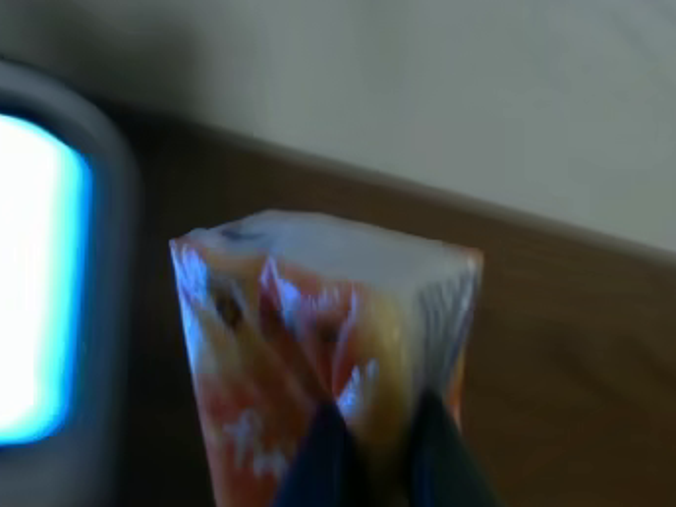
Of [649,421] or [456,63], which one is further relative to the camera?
[649,421]

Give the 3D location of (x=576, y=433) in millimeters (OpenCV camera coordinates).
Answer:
(132, 99, 349)

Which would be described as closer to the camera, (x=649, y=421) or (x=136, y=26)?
(x=136, y=26)

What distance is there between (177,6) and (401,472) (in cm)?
17.0

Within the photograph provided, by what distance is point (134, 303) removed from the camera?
0.246 meters

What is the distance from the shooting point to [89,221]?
0.529 ft

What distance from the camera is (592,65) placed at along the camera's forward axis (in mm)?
242

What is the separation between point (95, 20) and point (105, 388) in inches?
4.64

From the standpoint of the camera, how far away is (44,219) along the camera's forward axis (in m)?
0.156

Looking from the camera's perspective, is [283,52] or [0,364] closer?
[0,364]

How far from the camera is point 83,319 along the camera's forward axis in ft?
0.520

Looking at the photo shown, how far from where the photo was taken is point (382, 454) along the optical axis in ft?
0.265

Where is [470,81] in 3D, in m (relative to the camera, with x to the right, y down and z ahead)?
(0.053, -0.068, 0.247)

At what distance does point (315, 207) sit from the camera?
30.7cm

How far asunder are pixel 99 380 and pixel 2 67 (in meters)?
0.082

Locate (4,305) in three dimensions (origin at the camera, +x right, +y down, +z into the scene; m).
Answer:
(-0.076, 0.012, 0.151)

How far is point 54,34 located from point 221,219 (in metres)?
0.098

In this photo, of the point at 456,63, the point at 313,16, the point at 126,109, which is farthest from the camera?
the point at 126,109

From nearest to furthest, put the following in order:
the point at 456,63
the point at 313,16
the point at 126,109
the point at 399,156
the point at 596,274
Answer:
the point at 313,16 → the point at 456,63 → the point at 126,109 → the point at 399,156 → the point at 596,274

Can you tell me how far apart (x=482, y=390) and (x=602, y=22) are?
0.186 metres

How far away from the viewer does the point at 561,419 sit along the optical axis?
1.137 feet

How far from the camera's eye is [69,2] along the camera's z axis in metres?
0.197

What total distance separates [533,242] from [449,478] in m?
0.336
